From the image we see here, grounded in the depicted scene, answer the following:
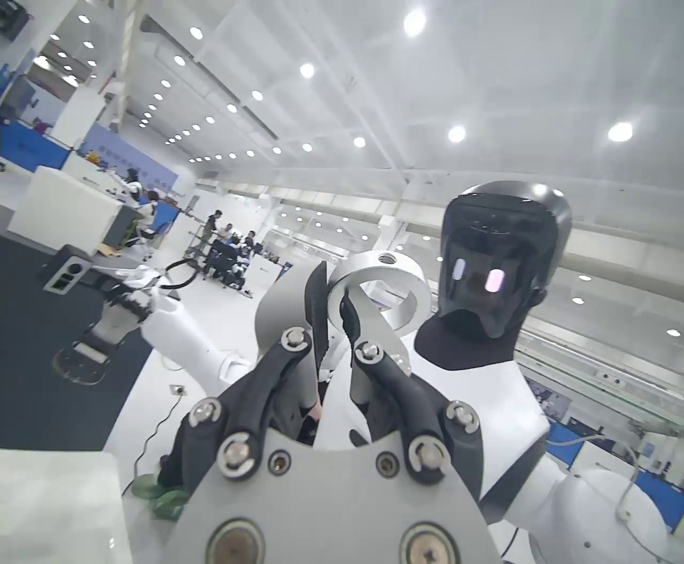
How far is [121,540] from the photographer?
0.393 meters

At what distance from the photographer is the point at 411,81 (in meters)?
3.516

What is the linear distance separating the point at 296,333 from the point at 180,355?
563 mm

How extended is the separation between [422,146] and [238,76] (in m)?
3.940

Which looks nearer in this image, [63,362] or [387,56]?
[63,362]

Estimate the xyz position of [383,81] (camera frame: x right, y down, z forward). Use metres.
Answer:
(0.746, -3.068, 3.693)

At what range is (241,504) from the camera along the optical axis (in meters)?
0.050

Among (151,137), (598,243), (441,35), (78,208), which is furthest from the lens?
(151,137)

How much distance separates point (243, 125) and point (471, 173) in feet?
18.463

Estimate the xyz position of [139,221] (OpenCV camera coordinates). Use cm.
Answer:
(-278.0, -93.3, 354.8)

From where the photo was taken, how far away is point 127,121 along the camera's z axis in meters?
6.368

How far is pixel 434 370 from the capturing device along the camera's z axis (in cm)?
34.4

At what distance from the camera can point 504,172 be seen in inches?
167.48

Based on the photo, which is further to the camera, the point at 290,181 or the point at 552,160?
the point at 290,181

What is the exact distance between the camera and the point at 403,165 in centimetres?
522.4

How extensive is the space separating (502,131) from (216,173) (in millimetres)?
7601

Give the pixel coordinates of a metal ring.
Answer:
(414, 289)

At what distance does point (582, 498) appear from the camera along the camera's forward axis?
0.240 meters
